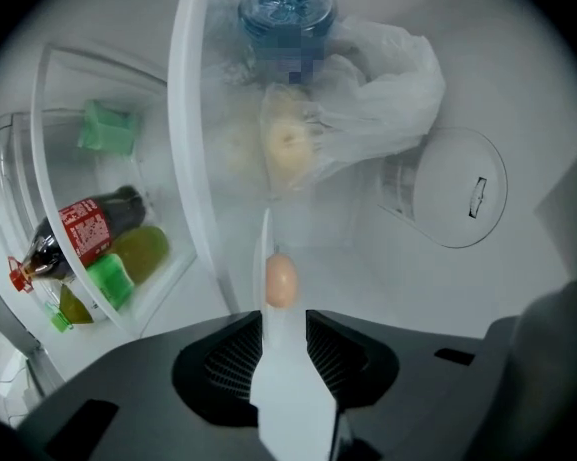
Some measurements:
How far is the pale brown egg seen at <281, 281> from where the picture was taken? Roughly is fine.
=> about 0.13 m
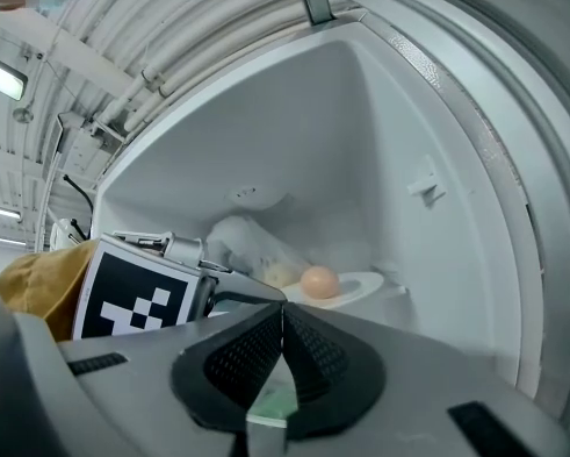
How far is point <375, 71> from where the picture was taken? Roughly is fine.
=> about 0.10 m
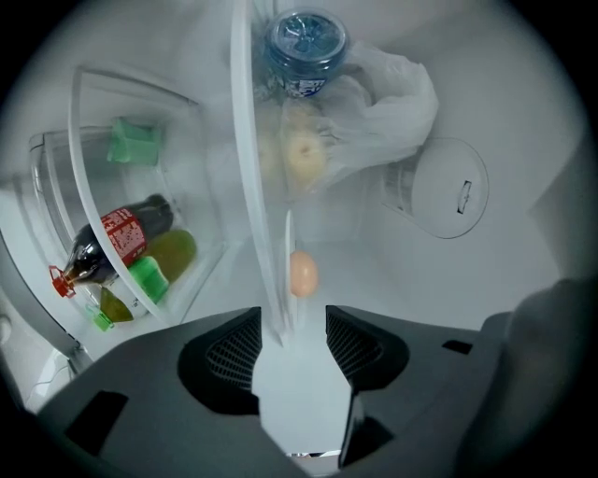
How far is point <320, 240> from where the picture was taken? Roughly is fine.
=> about 0.41 m
